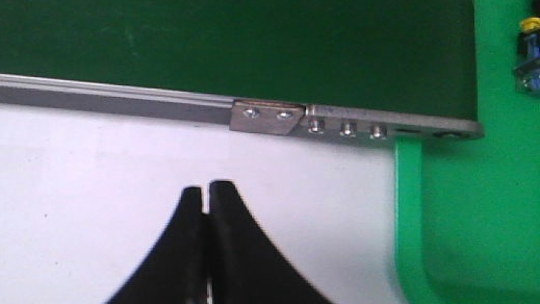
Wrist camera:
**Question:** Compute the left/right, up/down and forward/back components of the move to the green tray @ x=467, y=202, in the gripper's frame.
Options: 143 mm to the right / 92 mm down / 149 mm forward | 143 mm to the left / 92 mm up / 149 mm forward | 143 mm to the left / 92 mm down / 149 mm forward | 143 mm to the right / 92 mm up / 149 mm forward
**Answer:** 143 mm to the right / 92 mm down / 149 mm forward

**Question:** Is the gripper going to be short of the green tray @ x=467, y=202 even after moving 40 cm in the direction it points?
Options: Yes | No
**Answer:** No

